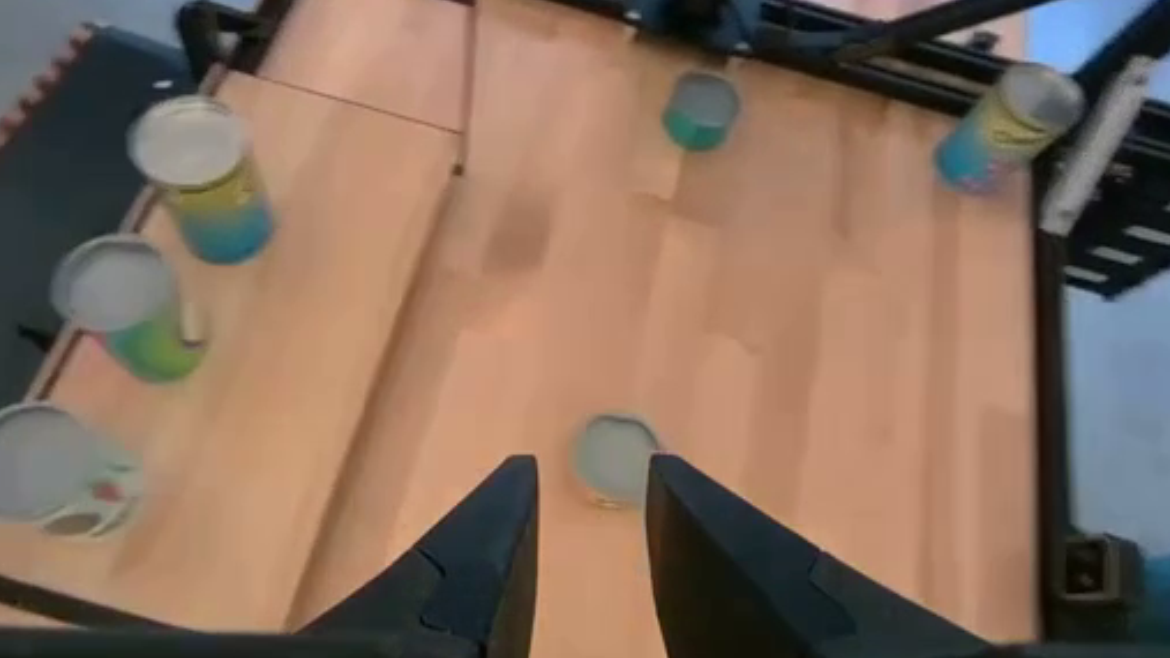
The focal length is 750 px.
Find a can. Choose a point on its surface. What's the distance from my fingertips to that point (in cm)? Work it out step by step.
Where the fingertips would meet: at (588, 486), depth: about 11.0 cm
Can: at (185, 137), depth: about 46.3 cm
Ahead = object depth - fingertip depth = 46.3 - 11.0 = 35.3 cm
Right of the fingertips: about -21.8 cm
Down from the fingertips: about -15.5 cm
Total distance = sqrt(ahead^2 + right^2 + down^2) = sqrt(35.3^2 + (-21.8)^2 + (-15.5)^2) = 44.3 cm
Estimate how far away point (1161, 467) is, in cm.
142.7
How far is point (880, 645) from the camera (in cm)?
5.7
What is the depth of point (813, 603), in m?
0.064
